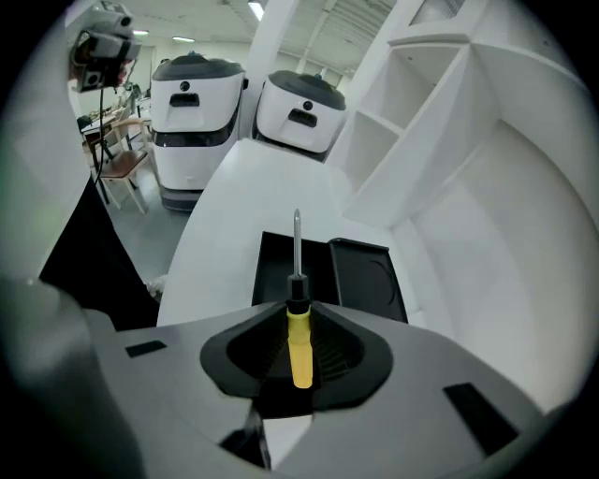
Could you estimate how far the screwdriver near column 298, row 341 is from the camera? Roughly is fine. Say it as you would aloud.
ten centimetres
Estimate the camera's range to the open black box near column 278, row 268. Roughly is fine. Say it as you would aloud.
twenty-three centimetres
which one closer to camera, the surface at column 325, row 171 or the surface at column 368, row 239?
the surface at column 368, row 239
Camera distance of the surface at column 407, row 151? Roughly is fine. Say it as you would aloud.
twenty-two centimetres
